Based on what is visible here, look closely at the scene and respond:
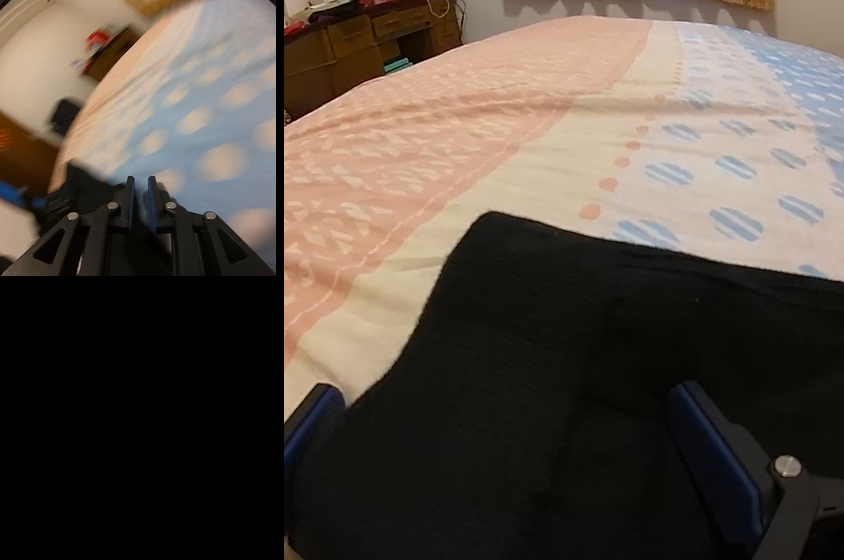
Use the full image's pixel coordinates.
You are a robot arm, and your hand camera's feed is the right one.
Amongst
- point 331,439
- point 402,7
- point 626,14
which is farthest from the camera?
point 626,14

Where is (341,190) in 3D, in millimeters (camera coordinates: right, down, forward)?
(-130, -54, 194)

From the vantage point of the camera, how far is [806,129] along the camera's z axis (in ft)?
0.963

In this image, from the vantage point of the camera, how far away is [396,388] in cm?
9.1

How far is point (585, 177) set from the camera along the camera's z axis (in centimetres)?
21.0

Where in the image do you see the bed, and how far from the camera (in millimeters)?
(452, 177), 204 millimeters

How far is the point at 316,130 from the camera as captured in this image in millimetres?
287

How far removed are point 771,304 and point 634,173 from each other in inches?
4.84

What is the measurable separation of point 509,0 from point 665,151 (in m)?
2.264

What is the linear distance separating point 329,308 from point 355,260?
2.8cm

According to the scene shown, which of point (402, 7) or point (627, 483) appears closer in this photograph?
point (627, 483)

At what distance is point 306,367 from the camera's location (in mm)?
105

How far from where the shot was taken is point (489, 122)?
27.5cm

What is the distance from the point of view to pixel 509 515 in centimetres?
7.8

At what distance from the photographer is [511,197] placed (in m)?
0.188

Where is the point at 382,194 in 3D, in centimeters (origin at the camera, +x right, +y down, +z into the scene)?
(-9.8, -4.7, 18.8)

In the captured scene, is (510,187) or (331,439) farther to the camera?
(510,187)

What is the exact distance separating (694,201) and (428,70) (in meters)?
0.447
